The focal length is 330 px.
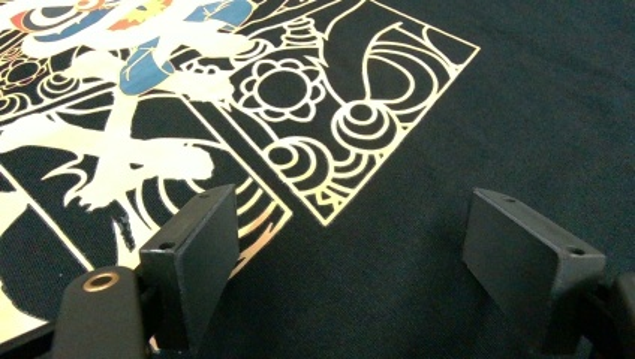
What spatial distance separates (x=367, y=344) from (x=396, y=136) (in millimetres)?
73

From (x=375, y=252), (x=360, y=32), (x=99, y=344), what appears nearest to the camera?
(x=99, y=344)

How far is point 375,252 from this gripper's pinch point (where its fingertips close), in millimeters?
21

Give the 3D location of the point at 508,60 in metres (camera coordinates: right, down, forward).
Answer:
(0.087, -0.054, 0.147)

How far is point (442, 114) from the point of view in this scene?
0.13 meters

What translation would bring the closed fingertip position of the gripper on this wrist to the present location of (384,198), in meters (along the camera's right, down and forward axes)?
(0.013, -0.001, -0.003)

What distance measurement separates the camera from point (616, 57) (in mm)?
148

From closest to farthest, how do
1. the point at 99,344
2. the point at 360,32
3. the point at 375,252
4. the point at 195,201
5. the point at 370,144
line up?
the point at 99,344 → the point at 195,201 → the point at 375,252 → the point at 370,144 → the point at 360,32

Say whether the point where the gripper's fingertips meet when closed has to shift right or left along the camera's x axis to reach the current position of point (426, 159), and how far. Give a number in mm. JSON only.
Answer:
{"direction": "right", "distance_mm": 30}

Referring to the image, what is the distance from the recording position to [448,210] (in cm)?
10.9

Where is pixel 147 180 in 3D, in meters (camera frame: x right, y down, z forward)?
(-0.060, 0.000, 0.114)

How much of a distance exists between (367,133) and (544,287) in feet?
0.26

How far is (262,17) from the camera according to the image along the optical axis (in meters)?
0.16

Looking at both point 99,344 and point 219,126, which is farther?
point 219,126

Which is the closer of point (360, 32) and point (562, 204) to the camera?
point (562, 204)

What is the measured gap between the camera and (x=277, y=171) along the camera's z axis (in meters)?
0.12

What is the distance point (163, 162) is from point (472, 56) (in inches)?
5.52

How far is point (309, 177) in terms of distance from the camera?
0.12 m

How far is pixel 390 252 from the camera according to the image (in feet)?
0.33

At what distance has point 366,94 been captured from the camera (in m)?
0.14

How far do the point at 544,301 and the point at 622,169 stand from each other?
91 mm

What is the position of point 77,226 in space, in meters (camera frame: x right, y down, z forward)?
(-0.078, 0.015, 0.105)

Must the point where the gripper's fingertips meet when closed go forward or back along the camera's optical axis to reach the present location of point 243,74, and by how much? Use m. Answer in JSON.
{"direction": "forward", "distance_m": 0.028}

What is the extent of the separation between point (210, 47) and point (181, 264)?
12.0 centimetres

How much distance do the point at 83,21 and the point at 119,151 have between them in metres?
0.09

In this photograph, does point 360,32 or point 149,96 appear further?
point 360,32

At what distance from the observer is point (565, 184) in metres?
0.11
